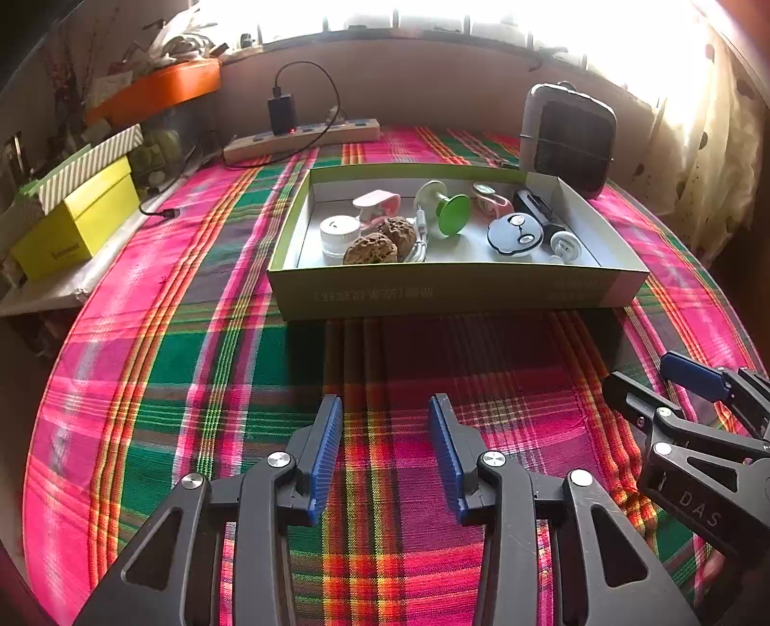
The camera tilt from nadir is 42 deg.
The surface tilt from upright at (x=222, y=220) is 90 deg.
